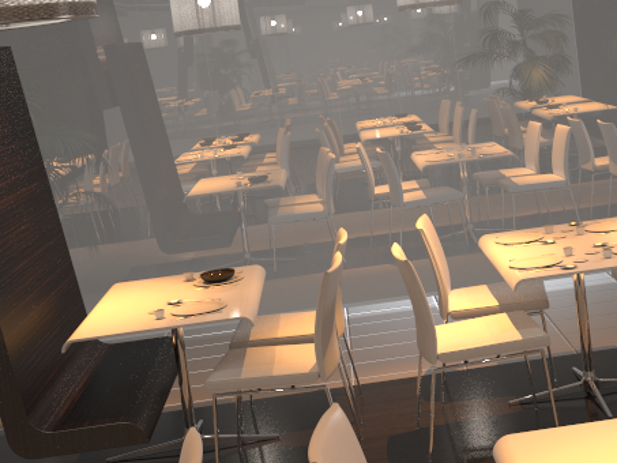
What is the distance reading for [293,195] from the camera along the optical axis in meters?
7.88

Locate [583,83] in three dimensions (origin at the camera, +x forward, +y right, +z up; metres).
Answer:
(7.75, 1.81, 0.97)

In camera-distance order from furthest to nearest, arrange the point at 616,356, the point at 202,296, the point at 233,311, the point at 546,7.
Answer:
the point at 546,7
the point at 616,356
the point at 202,296
the point at 233,311

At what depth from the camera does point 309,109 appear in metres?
7.79

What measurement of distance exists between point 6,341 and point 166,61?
316 cm

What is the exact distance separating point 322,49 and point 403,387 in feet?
8.14

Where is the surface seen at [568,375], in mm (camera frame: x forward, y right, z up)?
(6064, 1312, -725)

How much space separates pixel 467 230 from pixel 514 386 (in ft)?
6.69

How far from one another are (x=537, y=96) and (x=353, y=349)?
2082 mm

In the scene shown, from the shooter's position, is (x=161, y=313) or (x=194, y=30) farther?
(x=194, y=30)

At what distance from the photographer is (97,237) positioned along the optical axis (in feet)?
26.0

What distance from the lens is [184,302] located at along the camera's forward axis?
5.55m

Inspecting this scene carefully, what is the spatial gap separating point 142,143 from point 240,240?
0.88 metres

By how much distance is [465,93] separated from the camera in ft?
25.5

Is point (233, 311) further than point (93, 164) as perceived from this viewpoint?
No

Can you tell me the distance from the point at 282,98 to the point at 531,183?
1.73 metres

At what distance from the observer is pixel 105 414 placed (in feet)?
16.9

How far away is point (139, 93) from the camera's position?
7782mm

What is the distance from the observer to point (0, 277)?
5.12 m

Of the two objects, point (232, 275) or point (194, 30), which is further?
point (194, 30)

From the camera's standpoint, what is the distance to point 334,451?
10.0ft

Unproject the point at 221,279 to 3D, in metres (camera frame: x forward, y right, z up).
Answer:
(5.87, -0.41, -0.23)

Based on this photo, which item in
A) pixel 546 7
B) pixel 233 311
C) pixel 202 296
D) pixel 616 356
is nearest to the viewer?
pixel 233 311
